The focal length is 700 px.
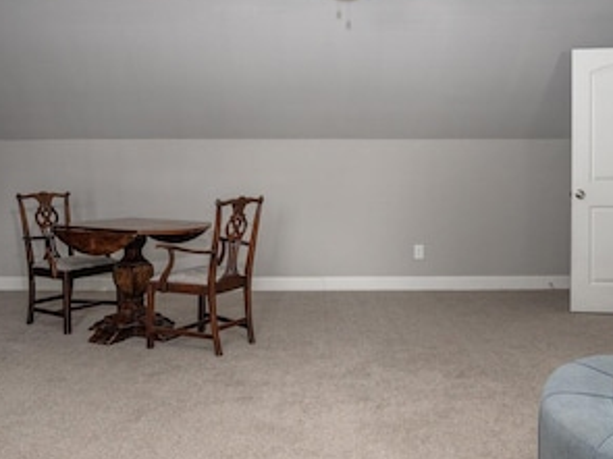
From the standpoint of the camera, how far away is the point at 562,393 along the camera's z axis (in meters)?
2.14

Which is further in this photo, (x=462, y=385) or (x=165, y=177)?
(x=165, y=177)

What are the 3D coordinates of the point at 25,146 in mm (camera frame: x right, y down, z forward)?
(-2399, -717, 5918)

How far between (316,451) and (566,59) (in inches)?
150

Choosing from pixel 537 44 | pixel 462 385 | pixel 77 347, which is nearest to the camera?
pixel 462 385

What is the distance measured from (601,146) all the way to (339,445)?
10.8 ft

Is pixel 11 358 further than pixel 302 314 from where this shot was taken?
No

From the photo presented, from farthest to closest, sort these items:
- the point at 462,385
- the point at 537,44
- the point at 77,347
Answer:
1. the point at 537,44
2. the point at 77,347
3. the point at 462,385

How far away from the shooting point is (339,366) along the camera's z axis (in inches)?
154

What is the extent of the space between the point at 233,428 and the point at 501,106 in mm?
3686

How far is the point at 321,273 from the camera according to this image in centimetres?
604

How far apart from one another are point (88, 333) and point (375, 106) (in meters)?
2.78

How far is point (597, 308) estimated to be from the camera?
5.19 metres

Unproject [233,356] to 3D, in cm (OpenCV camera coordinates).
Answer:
(-42, 73, 412)

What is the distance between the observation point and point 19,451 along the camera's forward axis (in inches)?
111

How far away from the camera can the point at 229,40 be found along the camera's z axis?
507cm

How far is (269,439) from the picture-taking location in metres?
2.93

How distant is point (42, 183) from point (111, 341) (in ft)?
7.21

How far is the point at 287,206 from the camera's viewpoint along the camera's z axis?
5.97 metres

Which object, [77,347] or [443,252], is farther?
[443,252]

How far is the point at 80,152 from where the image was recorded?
5.92 meters

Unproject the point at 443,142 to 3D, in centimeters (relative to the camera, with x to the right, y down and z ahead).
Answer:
(117, -75, 593)

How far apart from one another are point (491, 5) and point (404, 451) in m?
3.34
